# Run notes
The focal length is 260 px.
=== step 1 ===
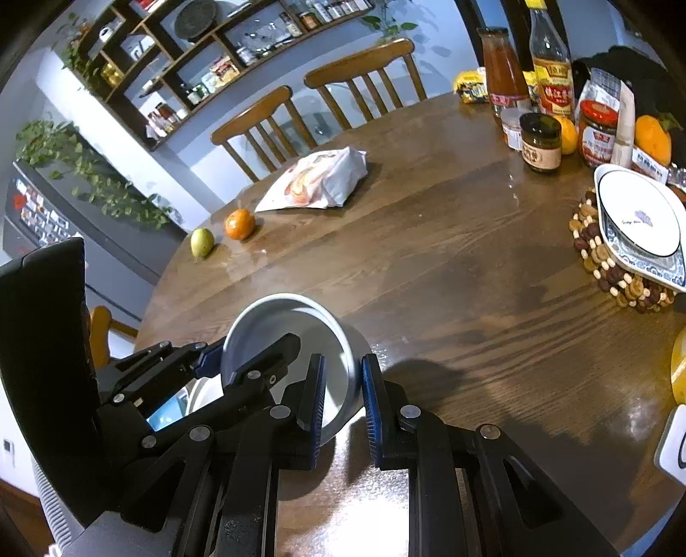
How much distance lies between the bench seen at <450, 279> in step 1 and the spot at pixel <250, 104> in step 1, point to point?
132.1 centimetres
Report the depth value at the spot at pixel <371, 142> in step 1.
45.2 centimetres
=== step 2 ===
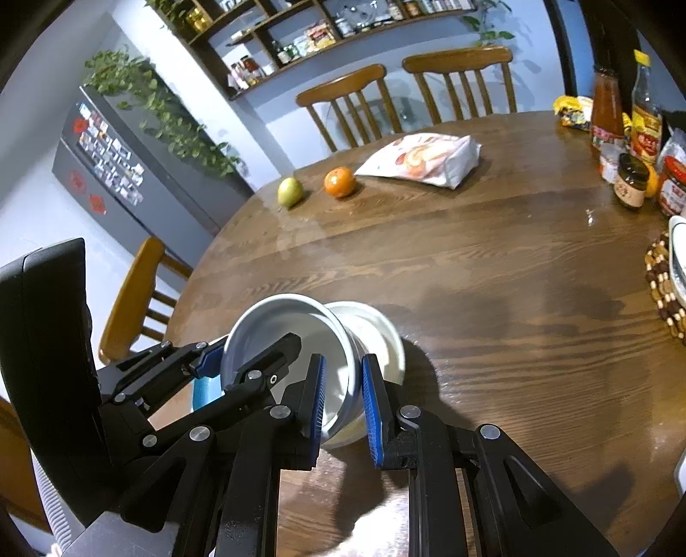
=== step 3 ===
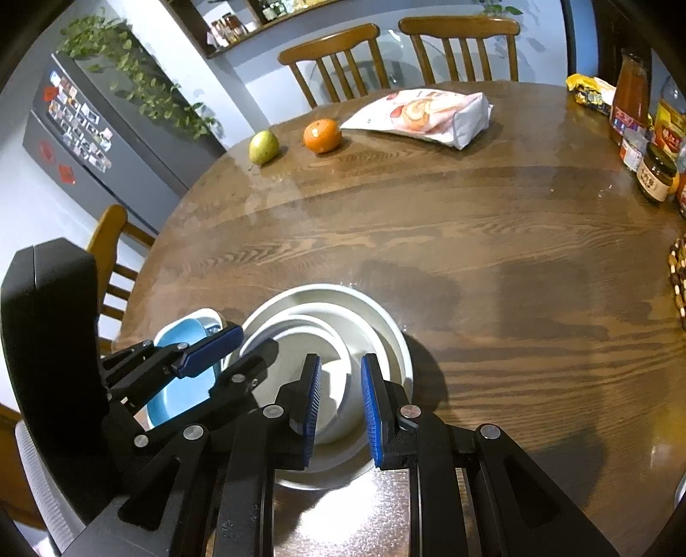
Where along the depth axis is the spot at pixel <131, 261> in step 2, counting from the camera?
144.3 centimetres
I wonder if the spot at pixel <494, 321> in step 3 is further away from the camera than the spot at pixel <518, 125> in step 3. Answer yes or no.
No
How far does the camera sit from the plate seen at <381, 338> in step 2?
21.9 centimetres
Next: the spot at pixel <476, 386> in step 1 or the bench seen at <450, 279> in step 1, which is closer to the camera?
The spot at pixel <476, 386> in step 1
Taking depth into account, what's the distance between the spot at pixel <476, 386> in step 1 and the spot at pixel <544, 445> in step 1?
8.1 centimetres
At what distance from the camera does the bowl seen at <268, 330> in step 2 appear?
15.0 centimetres
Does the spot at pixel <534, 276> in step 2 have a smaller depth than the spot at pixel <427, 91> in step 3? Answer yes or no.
Yes
